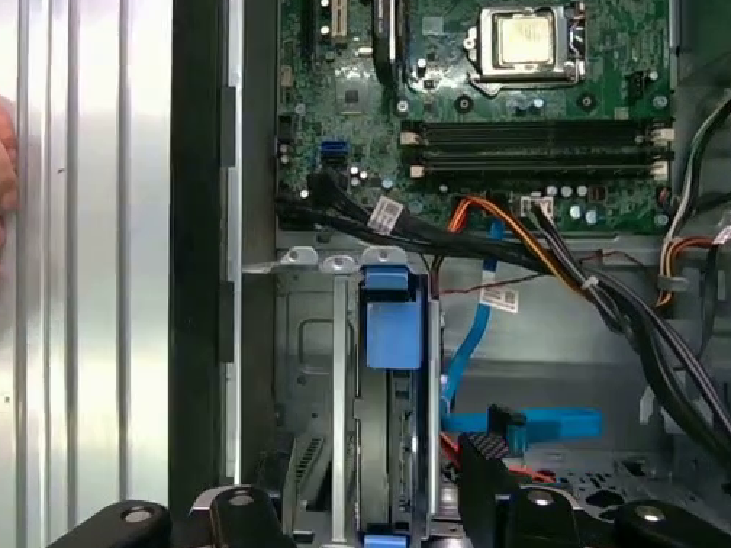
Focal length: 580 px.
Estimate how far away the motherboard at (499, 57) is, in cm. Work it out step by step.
Real span ~ 24.7 cm
Edge pixels: (279, 57), (672, 57)
Span in the image = 672 - 279 = 393 px
Depth = focal length * real span / span in the image = 580 * 24.7 / 393 = 36.5 cm
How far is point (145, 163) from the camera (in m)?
0.411
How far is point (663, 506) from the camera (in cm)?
10.6
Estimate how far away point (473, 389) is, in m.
0.378
